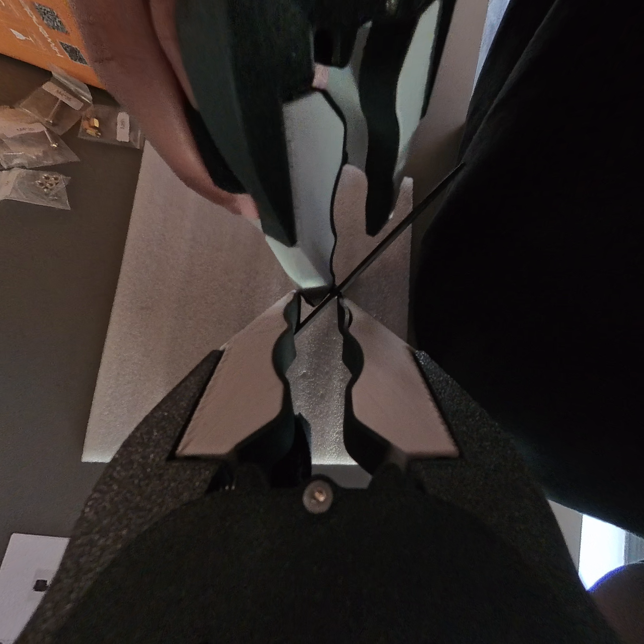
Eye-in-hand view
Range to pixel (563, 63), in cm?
13.9
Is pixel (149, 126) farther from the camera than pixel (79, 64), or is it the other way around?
pixel (79, 64)
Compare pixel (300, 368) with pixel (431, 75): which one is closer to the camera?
pixel (431, 75)
